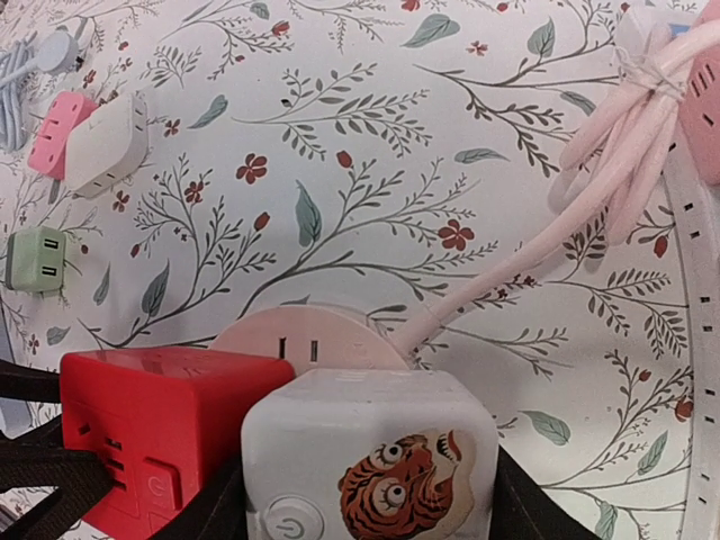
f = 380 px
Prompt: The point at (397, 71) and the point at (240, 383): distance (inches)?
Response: 6.4 inches

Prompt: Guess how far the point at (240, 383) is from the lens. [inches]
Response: 3.8 inches

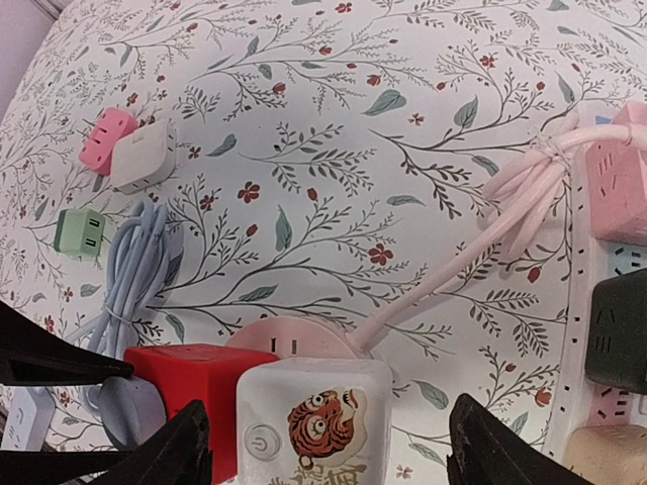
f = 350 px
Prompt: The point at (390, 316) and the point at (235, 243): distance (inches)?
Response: 4.7 inches

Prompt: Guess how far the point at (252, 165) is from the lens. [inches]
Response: 9.9 inches

